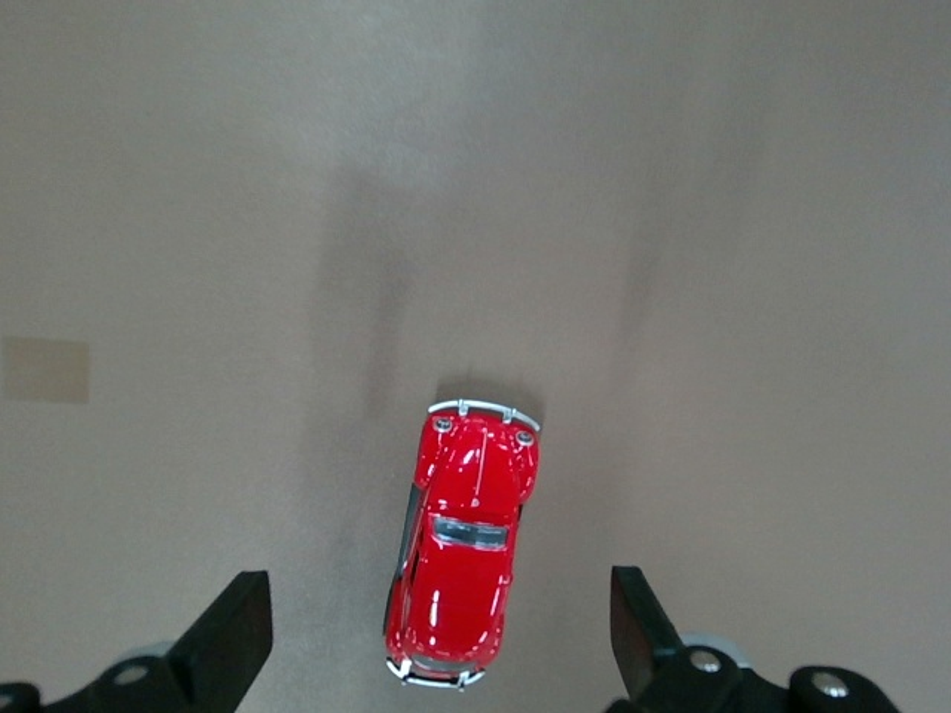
Along the approach axis only, how far from the fingertips to the red beetle toy near (459, 562)? Reply in plain English.

In the gripper's forward direction, the gap from the tips to the red beetle toy near (459, 562) measures 31 millimeters.

hand lined up w/ the red beetle toy near (459, 562) to within 20 millimeters? Yes or no?

yes

